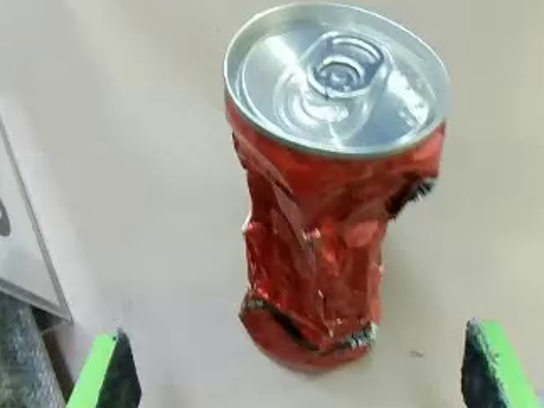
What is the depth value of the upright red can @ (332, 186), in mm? Depth: 124 mm.
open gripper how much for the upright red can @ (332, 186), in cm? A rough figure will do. Best guess: 5 cm.
